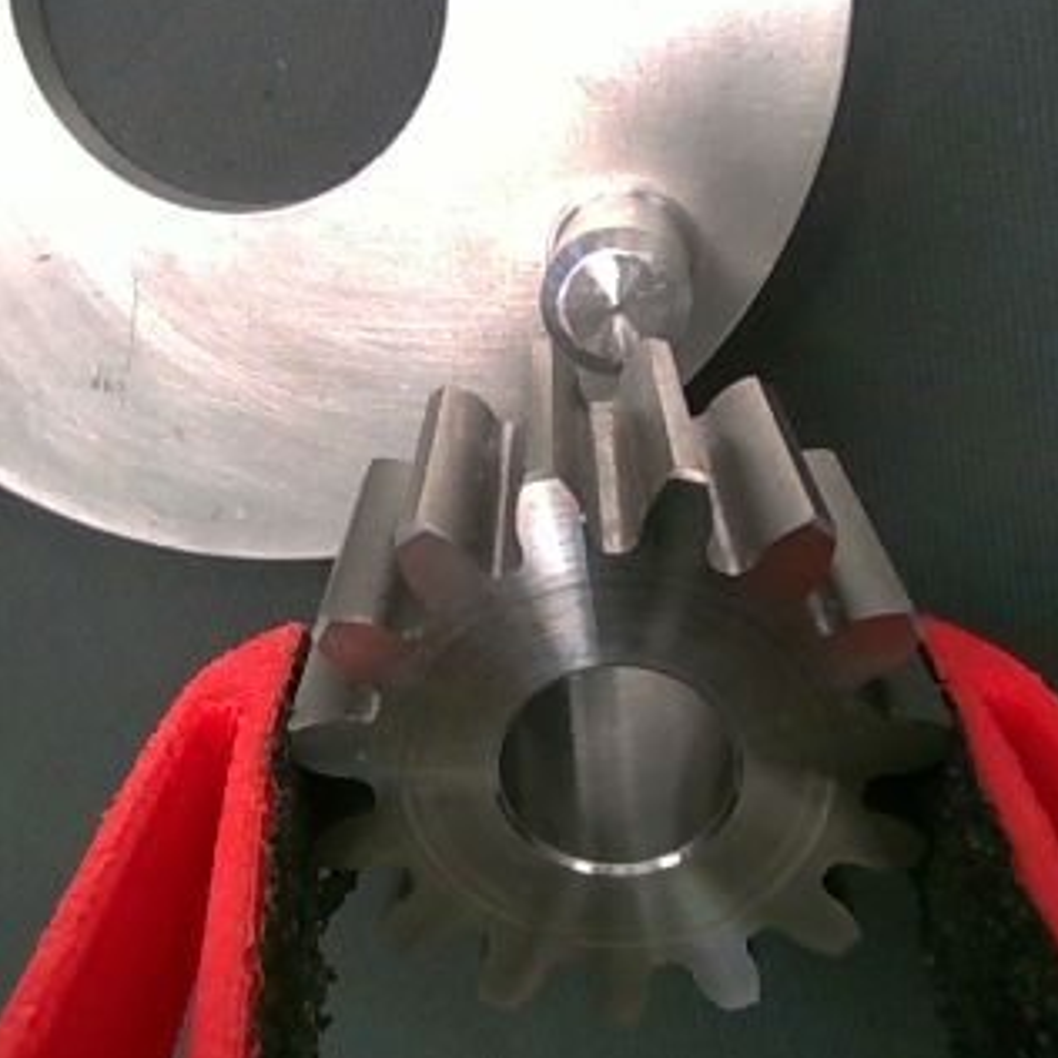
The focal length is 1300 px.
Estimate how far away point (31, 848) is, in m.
0.17
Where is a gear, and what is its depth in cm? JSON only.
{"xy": [607, 674], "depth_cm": 8.2}
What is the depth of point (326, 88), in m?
0.14
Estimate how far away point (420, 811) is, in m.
0.08
